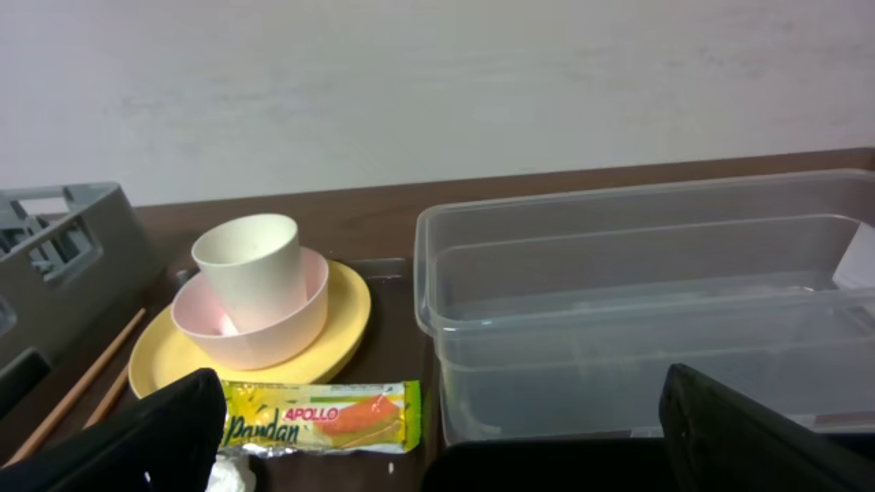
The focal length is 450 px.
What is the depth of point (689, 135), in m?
0.578
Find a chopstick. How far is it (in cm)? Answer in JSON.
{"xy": [37, 435], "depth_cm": 29.7}
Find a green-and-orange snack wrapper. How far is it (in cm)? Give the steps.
Position in the image: (287, 418)
Edges: (320, 386), (320, 451)
Span in the image = 451 − 386 = 65 px
Physical span ≈ 4.2 cm
Depth = focal length × physical span / span in the image = 450 × 4.2 / 65 = 29.1 cm
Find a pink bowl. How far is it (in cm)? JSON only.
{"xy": [263, 347], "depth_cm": 31.3}
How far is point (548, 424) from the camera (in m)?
0.254
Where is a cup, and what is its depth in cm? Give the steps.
Position in the image: (268, 267)
Edges: (215, 292), (299, 243)
Span in the image = √((299 − 215)² + (292 − 243)²) = 97 px
Physical span ≈ 6.8 cm
Depth = focal length × physical span / span in the image = 450 × 6.8 / 97 = 31.5 cm
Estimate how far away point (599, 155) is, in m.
0.594
